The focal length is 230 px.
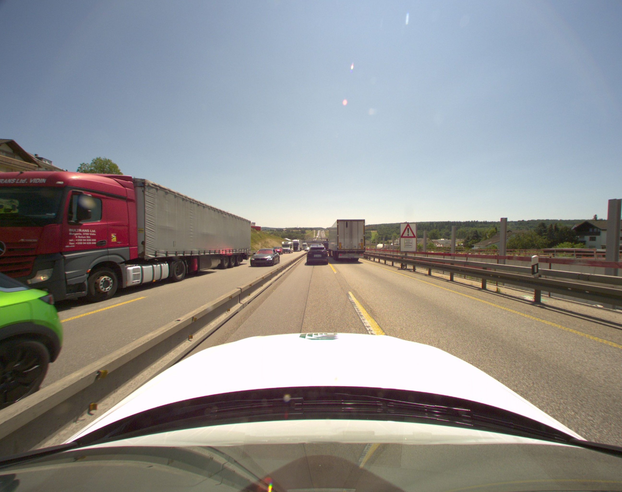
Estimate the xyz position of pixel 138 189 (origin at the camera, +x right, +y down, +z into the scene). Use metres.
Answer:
(-6.24, -1.91, 8.20)

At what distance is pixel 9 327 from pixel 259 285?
578 centimetres

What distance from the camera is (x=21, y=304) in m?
2.29

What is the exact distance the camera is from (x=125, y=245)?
758 centimetres

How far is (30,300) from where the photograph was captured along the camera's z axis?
2396mm

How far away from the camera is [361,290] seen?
7.92 metres

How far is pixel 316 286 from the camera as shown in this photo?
8836 mm

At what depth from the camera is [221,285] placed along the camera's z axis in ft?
30.5

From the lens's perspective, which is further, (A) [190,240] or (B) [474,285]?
(A) [190,240]

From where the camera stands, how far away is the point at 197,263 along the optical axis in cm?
1225

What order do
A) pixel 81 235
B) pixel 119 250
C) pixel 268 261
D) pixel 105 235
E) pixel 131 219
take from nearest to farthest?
pixel 81 235 < pixel 105 235 < pixel 119 250 < pixel 131 219 < pixel 268 261

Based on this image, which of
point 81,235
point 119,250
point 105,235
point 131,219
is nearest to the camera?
point 81,235

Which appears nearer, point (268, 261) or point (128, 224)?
point (128, 224)

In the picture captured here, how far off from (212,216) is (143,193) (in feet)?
17.9

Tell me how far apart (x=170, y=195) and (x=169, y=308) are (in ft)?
19.7

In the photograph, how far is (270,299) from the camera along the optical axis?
21.5ft

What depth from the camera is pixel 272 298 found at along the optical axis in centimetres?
698

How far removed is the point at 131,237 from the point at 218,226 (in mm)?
6870

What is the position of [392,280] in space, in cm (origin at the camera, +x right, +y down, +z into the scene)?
(340, 155, 1029)

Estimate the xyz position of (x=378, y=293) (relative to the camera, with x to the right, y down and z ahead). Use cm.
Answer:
(202, 153, 743)

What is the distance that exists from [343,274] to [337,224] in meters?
9.66

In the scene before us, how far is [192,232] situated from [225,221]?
4.35m

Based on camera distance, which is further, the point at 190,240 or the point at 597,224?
the point at 597,224
